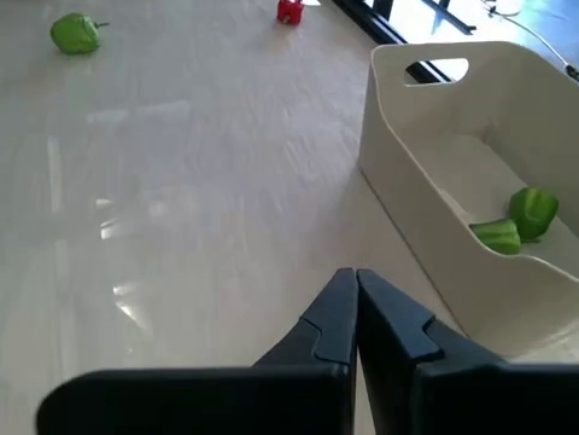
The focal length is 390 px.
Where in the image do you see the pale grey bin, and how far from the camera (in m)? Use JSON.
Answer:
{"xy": [414, 193], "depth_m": 0.217}

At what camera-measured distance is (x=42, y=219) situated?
0.782ft

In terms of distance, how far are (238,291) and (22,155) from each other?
177 millimetres

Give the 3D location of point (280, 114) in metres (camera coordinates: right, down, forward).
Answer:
(-0.007, -0.086, 0.330)

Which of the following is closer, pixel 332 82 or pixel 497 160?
pixel 497 160

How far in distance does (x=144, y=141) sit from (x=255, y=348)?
176 mm

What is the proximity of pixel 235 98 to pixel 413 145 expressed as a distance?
0.154m

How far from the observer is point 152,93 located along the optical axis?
1.091 feet

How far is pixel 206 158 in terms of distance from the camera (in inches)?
11.21

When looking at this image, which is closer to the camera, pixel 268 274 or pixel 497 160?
pixel 268 274

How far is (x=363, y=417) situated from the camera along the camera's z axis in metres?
0.177

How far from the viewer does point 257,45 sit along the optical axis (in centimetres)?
40.9

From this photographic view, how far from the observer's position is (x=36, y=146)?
0.913 ft

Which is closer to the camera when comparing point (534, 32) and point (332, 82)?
point (332, 82)

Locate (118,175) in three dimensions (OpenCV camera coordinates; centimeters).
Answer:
(-11.1, -2.7, 26.6)

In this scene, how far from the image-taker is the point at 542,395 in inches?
1.29

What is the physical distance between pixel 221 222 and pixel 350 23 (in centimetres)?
35.0

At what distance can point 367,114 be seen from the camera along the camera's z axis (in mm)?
253
